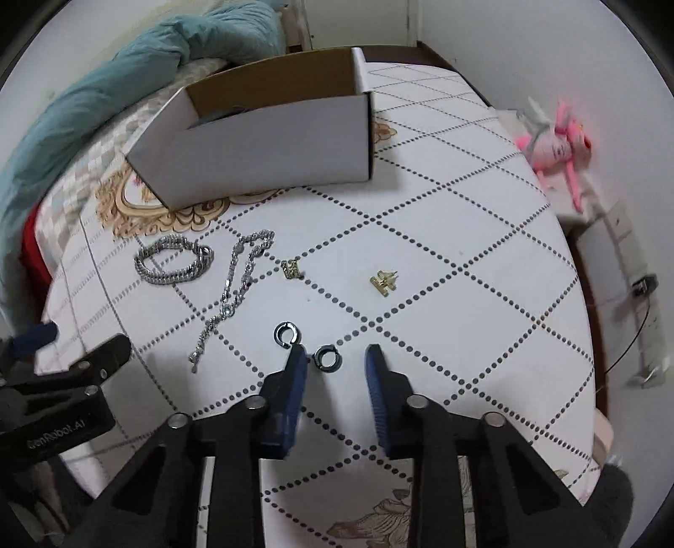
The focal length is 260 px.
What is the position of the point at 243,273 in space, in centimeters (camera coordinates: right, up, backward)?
(-5.8, 0.8, -15.8)

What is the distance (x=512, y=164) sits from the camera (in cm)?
17.4

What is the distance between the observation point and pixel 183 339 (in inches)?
5.67

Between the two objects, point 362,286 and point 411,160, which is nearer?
point 362,286

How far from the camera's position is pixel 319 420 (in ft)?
0.393

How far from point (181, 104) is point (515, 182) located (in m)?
0.317

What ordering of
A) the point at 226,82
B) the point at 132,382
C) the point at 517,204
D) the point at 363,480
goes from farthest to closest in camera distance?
the point at 226,82, the point at 517,204, the point at 132,382, the point at 363,480

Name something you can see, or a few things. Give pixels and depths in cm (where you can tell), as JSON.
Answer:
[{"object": "small dark ring", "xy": [327, 358]}, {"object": "table", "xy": [464, 236], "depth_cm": 15.2}]

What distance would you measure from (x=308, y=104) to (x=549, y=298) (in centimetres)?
18.9

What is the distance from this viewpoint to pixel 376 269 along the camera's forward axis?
14.9 centimetres

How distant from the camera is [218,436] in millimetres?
60

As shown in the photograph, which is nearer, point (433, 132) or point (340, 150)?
point (340, 150)

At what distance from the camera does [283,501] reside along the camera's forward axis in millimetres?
102

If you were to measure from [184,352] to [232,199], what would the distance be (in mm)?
120

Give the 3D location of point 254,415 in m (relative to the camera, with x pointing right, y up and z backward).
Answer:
(-0.025, -0.040, -0.071)

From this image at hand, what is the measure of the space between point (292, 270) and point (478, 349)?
0.116m

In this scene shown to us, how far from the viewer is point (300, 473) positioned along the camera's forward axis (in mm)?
109

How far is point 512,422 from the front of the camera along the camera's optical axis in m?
0.105
